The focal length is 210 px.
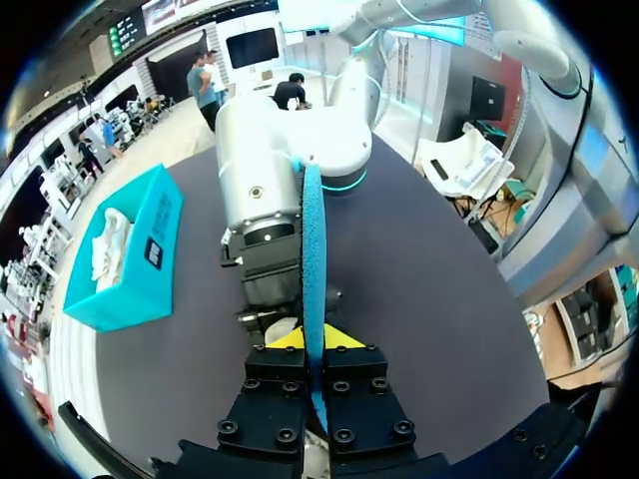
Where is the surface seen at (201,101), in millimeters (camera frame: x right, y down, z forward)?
(-1534, -1891, 1995)

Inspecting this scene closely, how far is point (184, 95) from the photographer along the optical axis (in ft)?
13.968

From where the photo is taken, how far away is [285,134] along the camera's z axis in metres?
0.236

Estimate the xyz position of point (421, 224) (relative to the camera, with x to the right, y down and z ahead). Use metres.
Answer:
(0.216, -0.043, 0.400)

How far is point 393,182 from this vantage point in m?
0.479

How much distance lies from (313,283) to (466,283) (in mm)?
363

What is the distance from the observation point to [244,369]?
0.269m

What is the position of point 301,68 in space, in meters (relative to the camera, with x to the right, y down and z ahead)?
(-0.477, -5.102, 4.526)

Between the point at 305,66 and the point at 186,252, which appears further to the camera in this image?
the point at 305,66

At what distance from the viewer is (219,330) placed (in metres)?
0.308

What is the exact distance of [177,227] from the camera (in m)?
0.453

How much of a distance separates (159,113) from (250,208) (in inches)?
280.06

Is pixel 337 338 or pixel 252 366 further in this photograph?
pixel 337 338

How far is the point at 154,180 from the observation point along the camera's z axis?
1.214 feet

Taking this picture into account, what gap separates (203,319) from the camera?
319 millimetres

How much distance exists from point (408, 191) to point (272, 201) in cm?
36.6

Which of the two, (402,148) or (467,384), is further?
(402,148)

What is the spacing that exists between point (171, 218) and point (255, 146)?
0.364 meters

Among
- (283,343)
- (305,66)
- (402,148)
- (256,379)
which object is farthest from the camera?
(305,66)

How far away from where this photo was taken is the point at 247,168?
0.214 meters

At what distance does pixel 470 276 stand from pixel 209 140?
3408 mm

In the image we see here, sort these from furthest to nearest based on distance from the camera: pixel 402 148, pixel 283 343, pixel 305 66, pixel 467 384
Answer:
pixel 305 66 > pixel 402 148 > pixel 467 384 > pixel 283 343

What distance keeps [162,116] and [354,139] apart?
7239 mm
